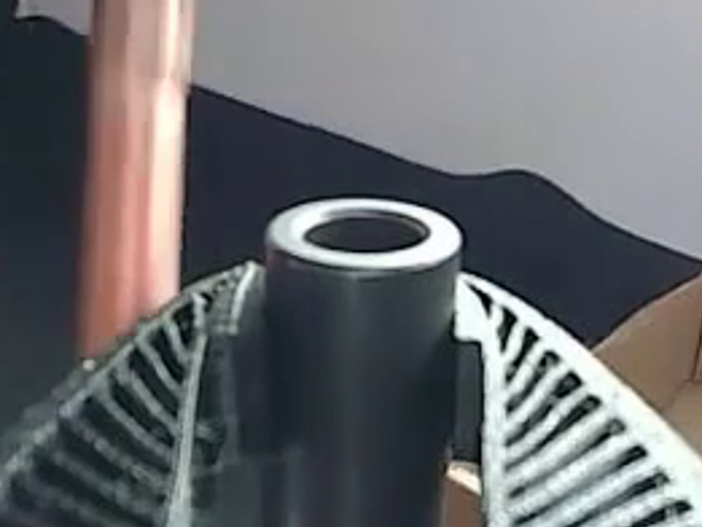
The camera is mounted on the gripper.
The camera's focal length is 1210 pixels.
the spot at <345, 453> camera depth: 4.9 inches
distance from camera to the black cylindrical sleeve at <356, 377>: 4.8 inches
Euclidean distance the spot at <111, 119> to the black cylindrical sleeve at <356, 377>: 1.6 inches
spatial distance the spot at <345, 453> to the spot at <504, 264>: 15.1 inches
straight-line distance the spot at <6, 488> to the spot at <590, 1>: 17.8 inches
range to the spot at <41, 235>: 19.8 inches
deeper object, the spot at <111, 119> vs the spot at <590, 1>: The spot at <590, 1>
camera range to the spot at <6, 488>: 3.8 inches
